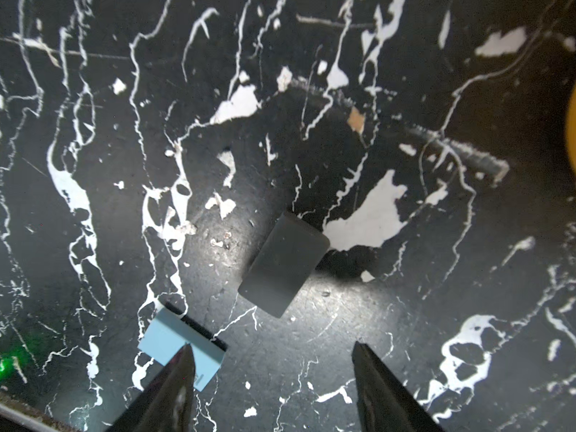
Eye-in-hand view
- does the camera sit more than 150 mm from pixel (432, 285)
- No
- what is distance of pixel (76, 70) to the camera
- 106 mm
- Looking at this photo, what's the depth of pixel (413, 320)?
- 121 mm
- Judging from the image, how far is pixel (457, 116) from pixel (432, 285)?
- 69 mm
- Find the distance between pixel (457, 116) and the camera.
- 98 mm
